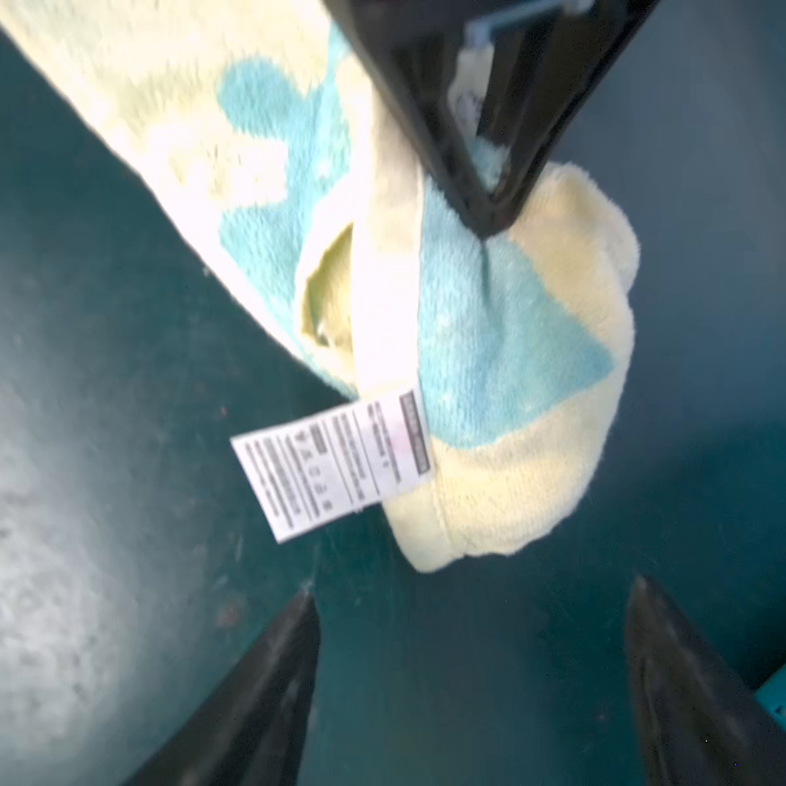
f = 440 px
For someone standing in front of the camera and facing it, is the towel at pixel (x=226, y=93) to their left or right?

Right.

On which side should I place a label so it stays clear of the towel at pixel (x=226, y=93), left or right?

Right.

